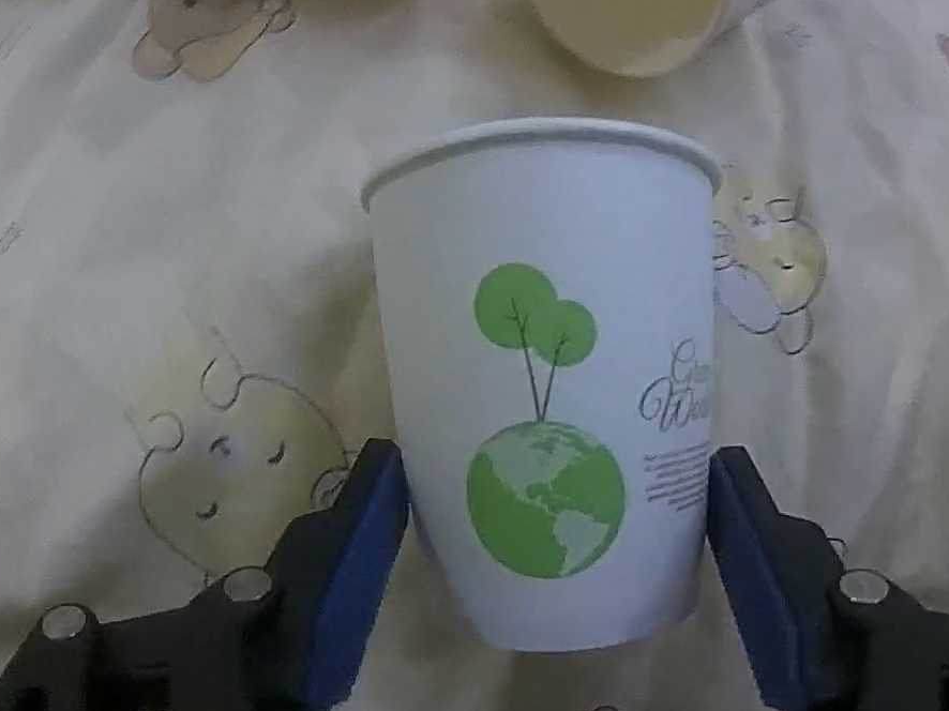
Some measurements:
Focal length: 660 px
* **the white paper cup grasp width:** 52 mm
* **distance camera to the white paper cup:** 93 mm
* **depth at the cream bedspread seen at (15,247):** 130 mm
